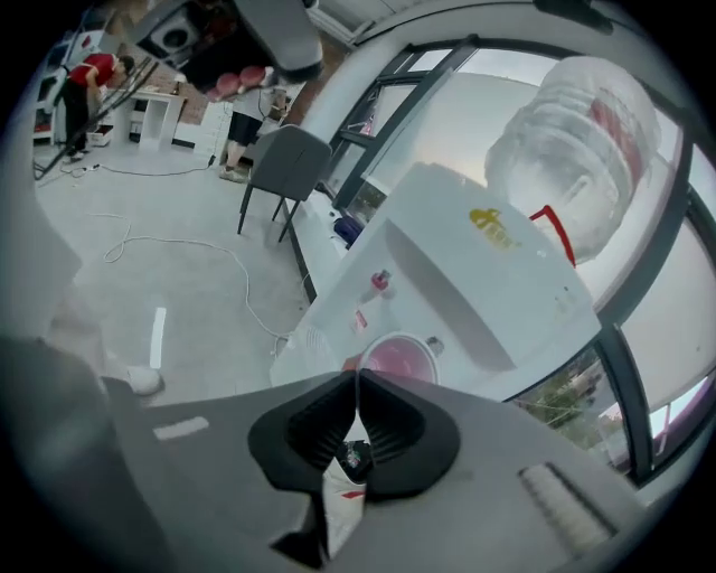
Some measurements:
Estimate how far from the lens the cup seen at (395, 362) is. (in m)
roughly 0.130 m

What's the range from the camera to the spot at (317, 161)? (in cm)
roughly 81.3 cm

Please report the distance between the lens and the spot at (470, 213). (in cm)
roughly 15.3 cm

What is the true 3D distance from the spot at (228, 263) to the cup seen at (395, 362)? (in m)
roughly 1.088 m

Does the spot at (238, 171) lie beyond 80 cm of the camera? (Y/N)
Y

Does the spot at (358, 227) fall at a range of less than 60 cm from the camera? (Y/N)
N

